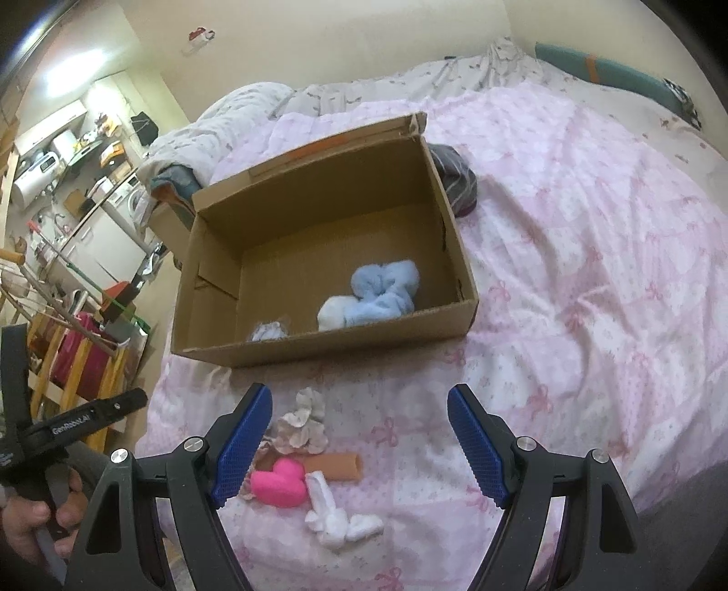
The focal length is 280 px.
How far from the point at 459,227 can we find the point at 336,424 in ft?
0.890

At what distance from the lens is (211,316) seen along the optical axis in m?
0.300

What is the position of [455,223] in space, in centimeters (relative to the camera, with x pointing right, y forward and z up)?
(6.8, 18.8, 6.7)

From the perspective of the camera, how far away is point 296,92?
0.903 metres

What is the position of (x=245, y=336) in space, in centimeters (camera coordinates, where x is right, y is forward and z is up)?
(-14.4, 32.6, -2.6)

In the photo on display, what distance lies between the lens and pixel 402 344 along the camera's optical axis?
0.818 ft

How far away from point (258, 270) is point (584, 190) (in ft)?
1.536

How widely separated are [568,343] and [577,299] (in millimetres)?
53

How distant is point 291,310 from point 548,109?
0.775 m

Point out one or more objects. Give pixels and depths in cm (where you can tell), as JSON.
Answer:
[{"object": "cardboard box", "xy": [318, 348]}, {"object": "pink quilted bed", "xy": [591, 282], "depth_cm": 21.0}]

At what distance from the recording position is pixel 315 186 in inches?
11.24

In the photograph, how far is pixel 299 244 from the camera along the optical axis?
1.154 ft

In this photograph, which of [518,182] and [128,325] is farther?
[128,325]

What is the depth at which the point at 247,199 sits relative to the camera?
0.288 metres

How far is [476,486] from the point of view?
161 millimetres

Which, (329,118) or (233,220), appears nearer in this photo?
(233,220)

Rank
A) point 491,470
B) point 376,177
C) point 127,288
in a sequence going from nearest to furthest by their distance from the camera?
1. point 491,470
2. point 376,177
3. point 127,288

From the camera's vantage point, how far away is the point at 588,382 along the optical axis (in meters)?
0.161
